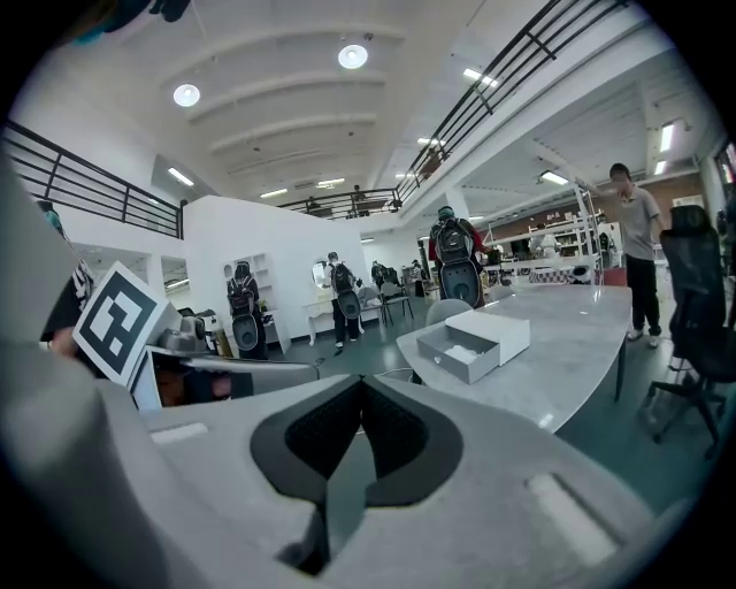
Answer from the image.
Between the spot at pixel x=254, y=166 and the spot at pixel x=369, y=316, the greater distance from the camera belongs to the spot at pixel x=254, y=166.
Between the spot at pixel x=316, y=359 and the spot at pixel x=492, y=182, the greater distance from the camera belongs to the spot at pixel x=492, y=182.
Between the spot at pixel x=344, y=255 and the spot at pixel x=329, y=131, the greater distance from the camera belongs to the spot at pixel x=329, y=131.
In this image, the depth of the spot at pixel x=311, y=188 is roughly five hundred thirty-three centimetres.
The distance separating the spot at pixel x=316, y=359 and the spot at pixel x=254, y=166 is roughly six hundred thirty-eight centimetres.
